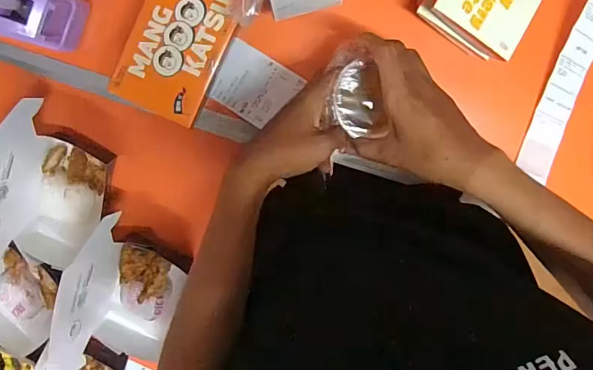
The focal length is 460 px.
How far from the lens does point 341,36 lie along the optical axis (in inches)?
21.33

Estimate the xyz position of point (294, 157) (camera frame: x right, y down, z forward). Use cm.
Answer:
(-0.2, -2.6, 44.4)

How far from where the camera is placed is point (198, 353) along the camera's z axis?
0.411 meters

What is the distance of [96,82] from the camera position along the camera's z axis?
1.749 feet

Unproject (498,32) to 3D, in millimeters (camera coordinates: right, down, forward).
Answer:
(225, -168, 460)

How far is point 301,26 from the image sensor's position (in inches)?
21.03

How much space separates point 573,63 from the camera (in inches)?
21.59

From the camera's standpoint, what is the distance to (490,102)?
58.7cm

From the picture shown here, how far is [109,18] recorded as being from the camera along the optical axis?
503 mm

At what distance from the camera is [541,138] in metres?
0.589

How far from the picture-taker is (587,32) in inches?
20.62
